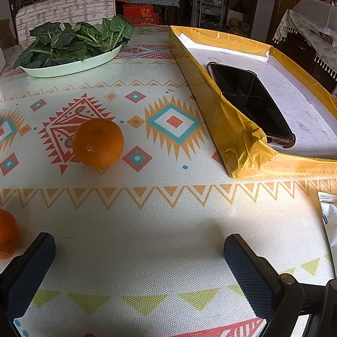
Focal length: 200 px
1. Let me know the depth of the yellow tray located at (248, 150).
Approximately 12.4 centimetres.
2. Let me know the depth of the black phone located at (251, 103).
Approximately 20.4 centimetres.
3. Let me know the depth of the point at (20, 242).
Approximately 9.8 centimetres.
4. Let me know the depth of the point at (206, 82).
Approximately 16.1 centimetres.
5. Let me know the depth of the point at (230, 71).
Approximately 25.3 centimetres.
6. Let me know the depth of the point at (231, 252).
Approximately 10.3 centimetres.
